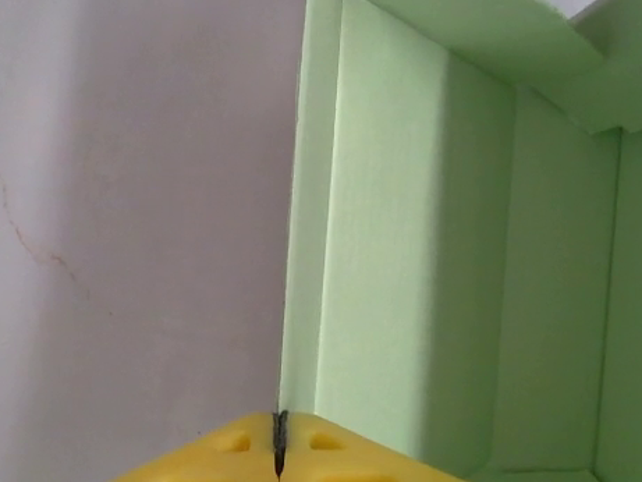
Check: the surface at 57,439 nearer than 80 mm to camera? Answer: no
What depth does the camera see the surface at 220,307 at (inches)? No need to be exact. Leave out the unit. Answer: 8
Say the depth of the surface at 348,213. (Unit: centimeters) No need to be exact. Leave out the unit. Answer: 14
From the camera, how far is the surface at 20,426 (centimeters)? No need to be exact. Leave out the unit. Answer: 20
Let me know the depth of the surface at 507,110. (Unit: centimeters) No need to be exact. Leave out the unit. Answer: 18
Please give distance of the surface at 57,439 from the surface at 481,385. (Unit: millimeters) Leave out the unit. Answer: 155
